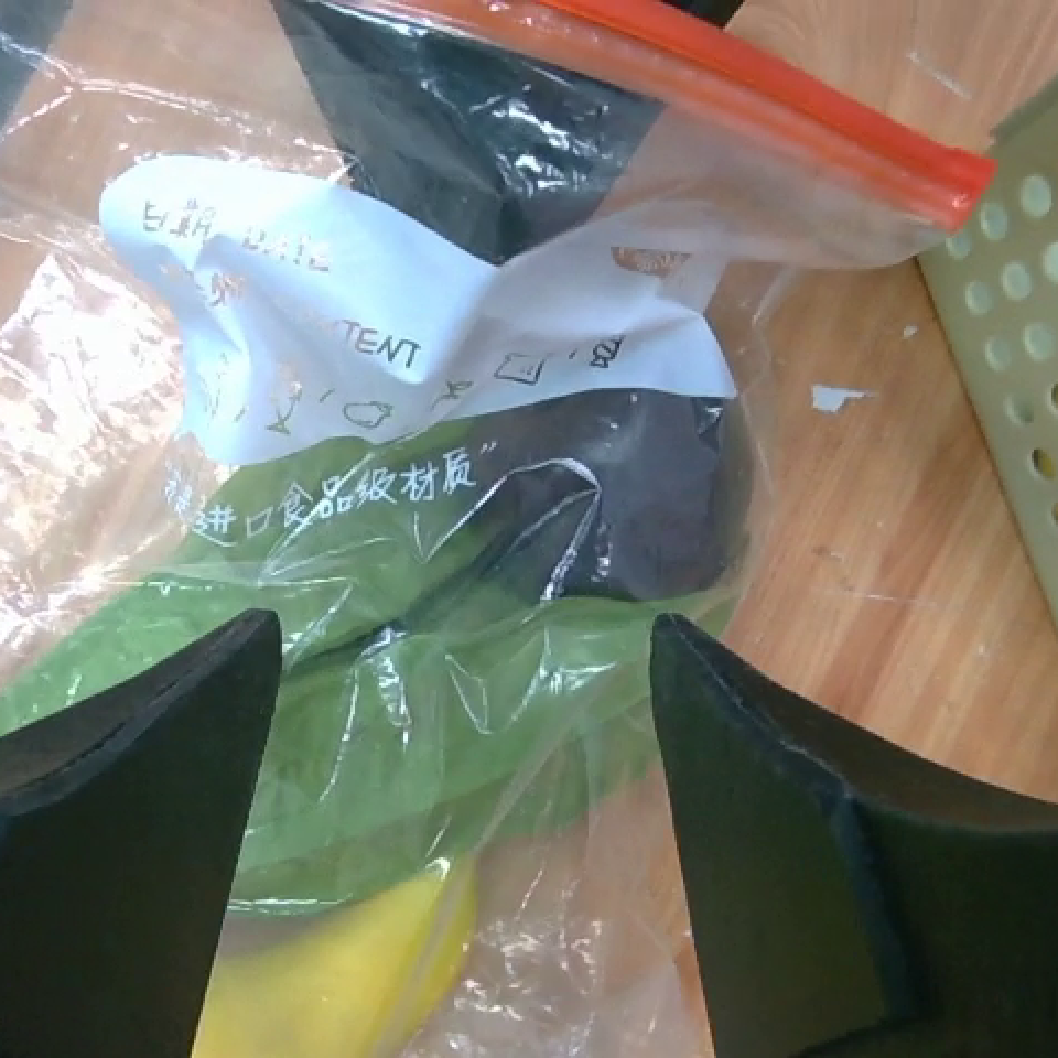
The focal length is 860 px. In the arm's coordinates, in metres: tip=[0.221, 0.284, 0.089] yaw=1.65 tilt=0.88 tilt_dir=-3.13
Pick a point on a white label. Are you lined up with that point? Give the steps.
White label: at (307, 303)
Going straight down, the gripper lands at: (454, 614)
Offset right in the picture ≈ -0.026 m
Offset up in the picture ≈ 0.057 m
Picture right, in the arm's axes = (cos(yaw), sin(yaw)) = (cos(1.65), sin(1.65)) = (-0.079, 0.997)
Picture up, in the arm's axes = (-sin(yaw), cos(yaw)) = (-0.997, -0.079)
Move = offset right · picture right + offset up · picture up = -0.026 · (-0.079, 0.997) + 0.057 · (-0.997, -0.079) = (-0.055, -0.030) m
Goal = tip + move = (0.221, 0.284) + (-0.055, -0.030) = (0.166, 0.254) m
Length of the move = √((-0.055)² + (-0.030)²) = 0.063 m
Lined up (within 0.02 m)? 0.063 ≥ 0.02, so no
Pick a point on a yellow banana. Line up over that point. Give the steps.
Yellow banana: at (351, 986)
Going straight down, the gripper lands at: (454, 614)
Offset right in the picture ≈ -0.021 m
Offset up in the picture ≈ -0.079 m
Picture right, in the arm's axes = (cos(yaw), sin(yaw)) = (cos(1.65), sin(1.65)) = (-0.079, 0.997)
Picture up, in the arm's axes = (-sin(yaw), cos(yaw)) = (-0.997, -0.079)
Move = offset right · picture right + offset up · picture up = -0.021 · (-0.079, 0.997) + (-0.079) · (-0.997, -0.079) = (0.080, -0.015) m
Goal = tip + move = (0.221, 0.284) + (0.080, -0.015) = (0.301, 0.269) m
Length of the move = √(0.080² + (-0.015)²) = 0.081 m
Lined up to begin with (within 0.02 m)? 0.081 ≥ 0.02, so no
